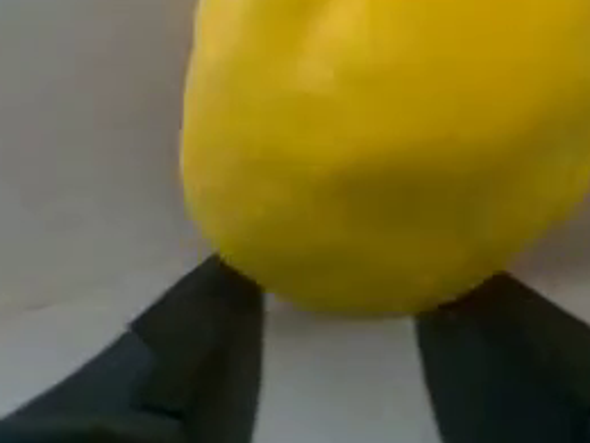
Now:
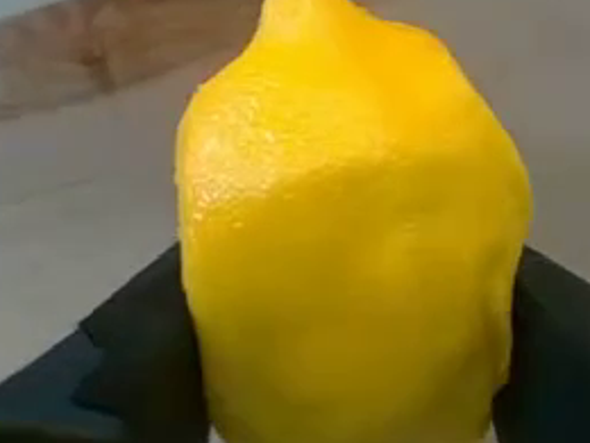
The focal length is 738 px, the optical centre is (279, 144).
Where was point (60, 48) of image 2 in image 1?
out of view
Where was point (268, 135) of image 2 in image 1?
moved
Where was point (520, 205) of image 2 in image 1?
moved
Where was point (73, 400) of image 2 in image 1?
on the gripper
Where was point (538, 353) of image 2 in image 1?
on the gripper
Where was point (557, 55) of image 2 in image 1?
out of view
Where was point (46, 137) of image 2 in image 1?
out of view
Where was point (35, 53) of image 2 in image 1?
out of view
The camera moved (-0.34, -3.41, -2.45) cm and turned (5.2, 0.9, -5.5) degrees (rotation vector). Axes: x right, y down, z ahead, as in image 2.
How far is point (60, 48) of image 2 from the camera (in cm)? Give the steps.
In image 1: out of view, so can't triangulate
Depth ≈ 11.4 cm
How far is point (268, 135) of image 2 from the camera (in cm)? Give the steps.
In image 1: it moved, so can't triangulate
Depth ≈ 8.1 cm
